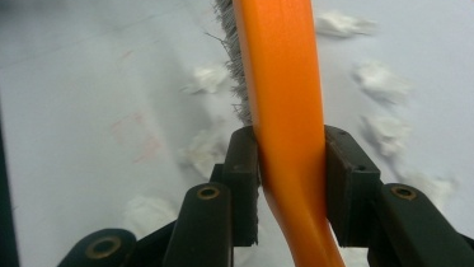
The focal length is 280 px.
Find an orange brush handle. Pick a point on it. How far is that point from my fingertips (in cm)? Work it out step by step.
Where the fingertips would meet: pixel (285, 149), depth ≈ 11.2 cm
Orange brush handle: pixel (272, 3), depth ≈ 8.0 cm
Ahead = object depth - fingertip depth = 8.0 - 11.2 = -3.2 cm
Right of the fingertips ≈ -0.6 cm
Down from the fingertips ≈ -4.4 cm
Straight-line distance = √(ahead² + right² + down²) = √((-3.2)² + (-0.6)² + (-4.4)²) = 5.5 cm
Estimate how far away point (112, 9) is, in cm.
30.5
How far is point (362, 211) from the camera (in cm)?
7.5
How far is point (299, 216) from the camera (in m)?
0.089
